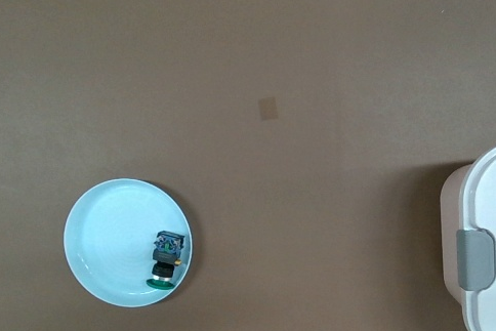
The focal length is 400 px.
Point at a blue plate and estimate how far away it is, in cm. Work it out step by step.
Pixel: (115, 220)
Edges: (64, 243), (192, 243)
Span in pixels = 192 - 64 = 128 px
Real span: about 18.5 cm
Distance = focal length * real span / span in pixels = 400 * 18.5 / 128 = 57.8 cm
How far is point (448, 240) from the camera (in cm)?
48.6
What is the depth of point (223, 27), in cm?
53.7
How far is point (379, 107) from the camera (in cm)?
54.2
